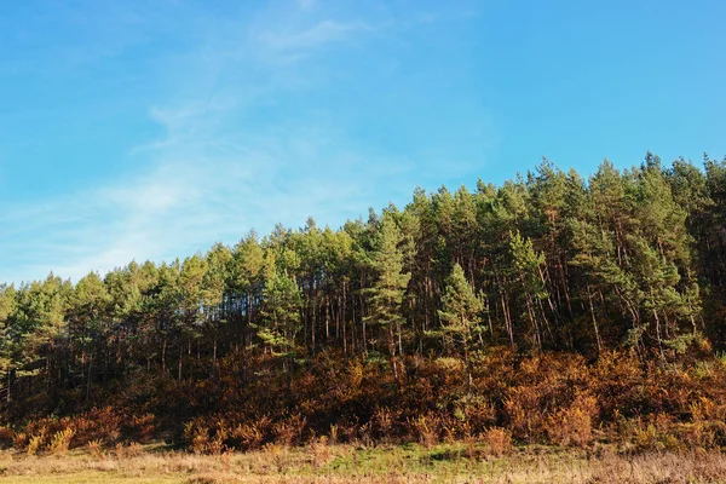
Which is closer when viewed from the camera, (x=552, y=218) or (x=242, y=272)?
(x=552, y=218)

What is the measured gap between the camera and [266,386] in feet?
130

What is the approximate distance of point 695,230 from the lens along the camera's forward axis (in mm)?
46406

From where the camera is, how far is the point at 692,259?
38906 mm

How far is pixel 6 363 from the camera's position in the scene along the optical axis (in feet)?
158

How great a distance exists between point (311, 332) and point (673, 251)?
38.8m

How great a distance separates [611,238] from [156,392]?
47.5m

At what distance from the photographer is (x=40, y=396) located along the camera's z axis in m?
49.7

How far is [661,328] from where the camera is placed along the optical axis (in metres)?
33.6

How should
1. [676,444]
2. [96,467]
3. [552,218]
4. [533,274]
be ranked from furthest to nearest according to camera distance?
[552,218] → [533,274] → [96,467] → [676,444]

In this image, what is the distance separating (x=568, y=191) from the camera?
4438 cm

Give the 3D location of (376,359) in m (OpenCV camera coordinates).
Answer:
(1.21, 10.25, 37.03)

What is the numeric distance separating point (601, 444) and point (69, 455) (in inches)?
1405

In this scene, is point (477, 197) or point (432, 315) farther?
point (477, 197)

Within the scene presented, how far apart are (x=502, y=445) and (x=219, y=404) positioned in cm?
2625

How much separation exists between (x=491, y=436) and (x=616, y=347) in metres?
16.1

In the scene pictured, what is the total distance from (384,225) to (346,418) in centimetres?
1718

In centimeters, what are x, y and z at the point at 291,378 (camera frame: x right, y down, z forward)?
(-662, 1253, 3922)

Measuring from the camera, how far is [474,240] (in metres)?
44.6

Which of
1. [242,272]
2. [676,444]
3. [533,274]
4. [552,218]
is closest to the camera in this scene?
[676,444]

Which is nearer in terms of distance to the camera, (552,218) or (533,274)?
(533,274)

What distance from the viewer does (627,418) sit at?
964 inches

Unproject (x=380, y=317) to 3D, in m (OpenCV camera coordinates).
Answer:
(1.77, 7.62, 42.97)
